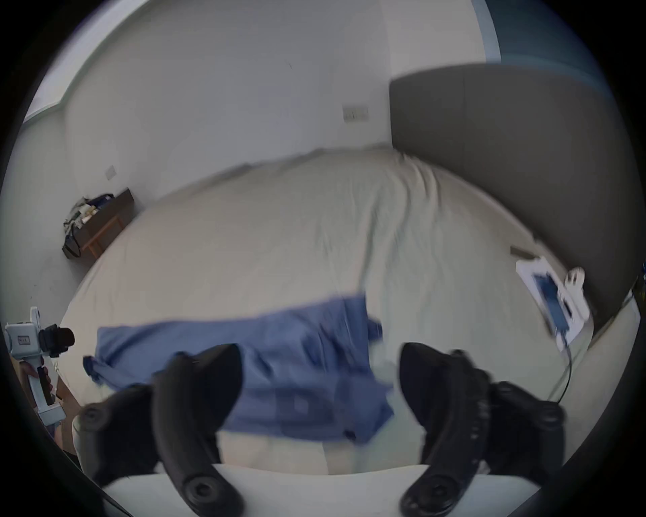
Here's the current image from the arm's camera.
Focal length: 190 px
Please report how much more distance separates the camera from the spot at column 316, row 129 than from the spot at column 342, row 202. Roughly is fine. Answer: 557 mm.
Please report how much more distance separates the camera from the spot at column 286, row 103 than from the spot at column 391, row 421. Roughly is fine. Answer: 796 mm.
Please report how much more distance separates the camera from the spot at column 216, row 118 than from the spot at column 337, row 209. Roughly is fine. Answer: 415 mm.
